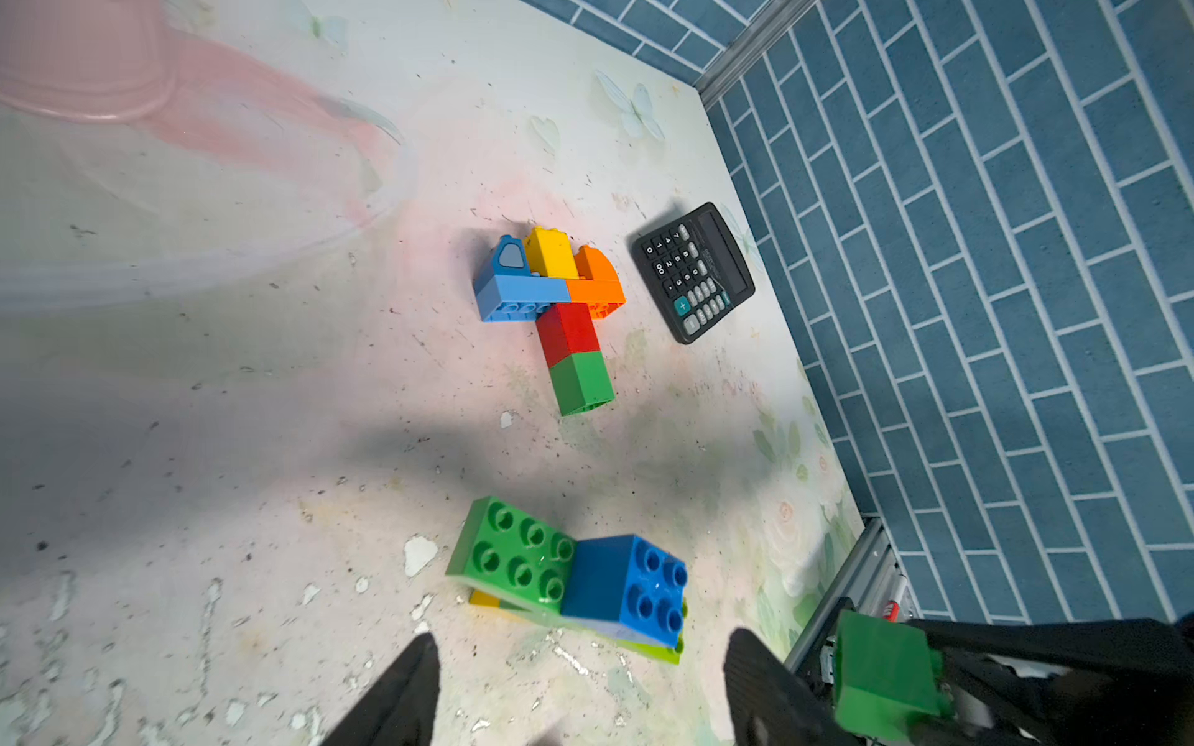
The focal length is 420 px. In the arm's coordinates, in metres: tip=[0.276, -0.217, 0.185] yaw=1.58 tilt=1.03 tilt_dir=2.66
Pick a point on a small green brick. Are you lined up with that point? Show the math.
Small green brick: pixel (582, 384)
Going straight down, the gripper lands at: (379, 607)
Gap right in the image: about 0.108 m
Gap up in the image: about 0.137 m
Image right, in the arm's axes = (cos(yaw), sin(yaw)) = (cos(1.58), sin(1.58)) = (-0.009, 1.000)
Image up, in the arm's axes = (-sin(yaw), cos(yaw)) = (-1.000, -0.009)
Move = gap right * image right + gap up * image up = 0.108 * (-0.009, 1.000) + 0.137 * (-1.000, -0.009) = (-0.138, 0.107) m
New position = tip + move = (0.276, -0.217) + (-0.138, 0.107) = (0.138, -0.110) m
Length of the move = sqrt((-0.138)^2 + 0.107^2) = 0.175 m
Lined up (within 0.02 m)? 0.175 >= 0.02, so no
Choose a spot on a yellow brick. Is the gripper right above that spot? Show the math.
Yellow brick: pixel (549, 250)
Going straight down, the gripper lands at: (379, 607)
Gap right in the image: about 0.074 m
Gap up in the image: about 0.234 m
Image right, in the arm's axes = (cos(yaw), sin(yaw)) = (cos(1.58), sin(1.58)) = (-0.009, 1.000)
Image up, in the arm's axes = (-sin(yaw), cos(yaw)) = (-1.000, -0.009)
Move = gap right * image right + gap up * image up = 0.074 * (-0.009, 1.000) + 0.234 * (-1.000, -0.009) = (-0.235, 0.072) m
New position = tip + move = (0.276, -0.217) + (-0.235, 0.072) = (0.041, -0.145) m
Length of the move = sqrt((-0.235)^2 + 0.072^2) = 0.246 m
Lined up (within 0.02 m)? 0.246 >= 0.02, so no
